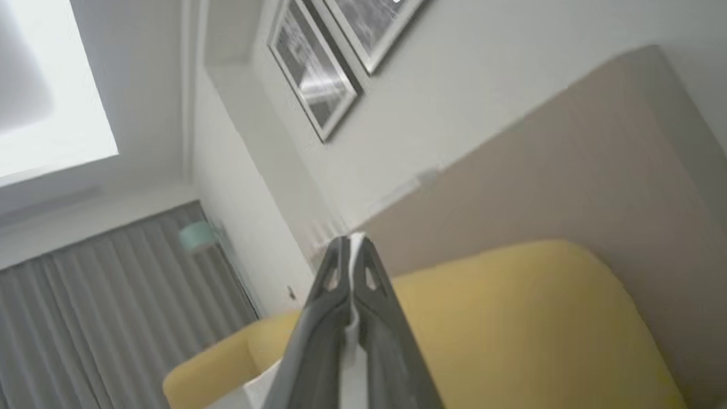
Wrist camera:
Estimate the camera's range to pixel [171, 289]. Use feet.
10.1ft.
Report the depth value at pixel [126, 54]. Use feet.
6.0ft.
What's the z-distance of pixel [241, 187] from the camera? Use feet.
7.2ft.
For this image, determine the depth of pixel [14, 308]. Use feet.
8.2ft.
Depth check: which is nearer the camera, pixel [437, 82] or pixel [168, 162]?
Pixel [437, 82].
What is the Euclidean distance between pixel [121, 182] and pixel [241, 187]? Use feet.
5.3ft.
